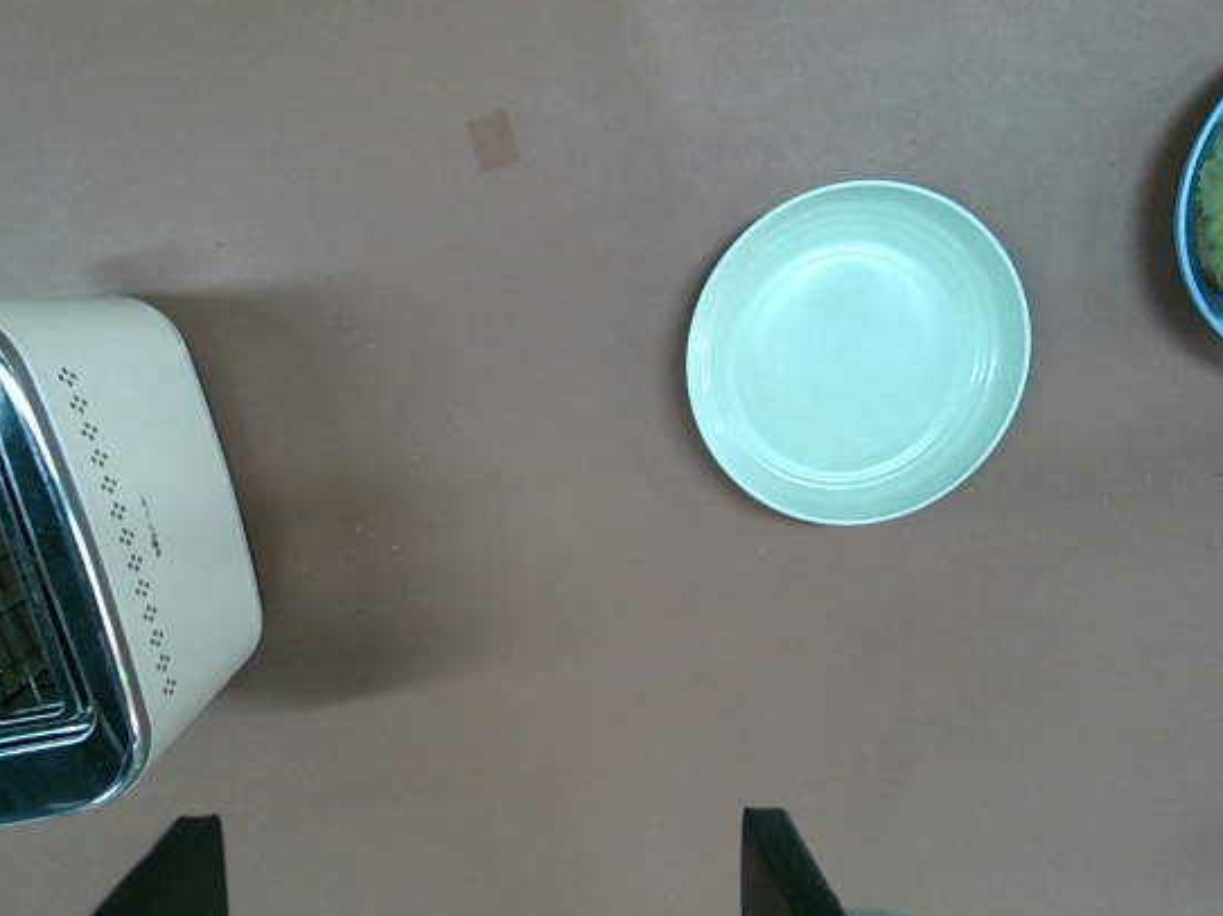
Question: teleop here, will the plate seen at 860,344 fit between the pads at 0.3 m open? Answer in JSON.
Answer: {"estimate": true}

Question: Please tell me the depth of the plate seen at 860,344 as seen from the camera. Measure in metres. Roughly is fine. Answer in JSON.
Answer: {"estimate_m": 0.52}

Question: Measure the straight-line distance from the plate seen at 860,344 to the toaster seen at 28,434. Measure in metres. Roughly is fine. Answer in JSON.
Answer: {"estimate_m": 0.44}

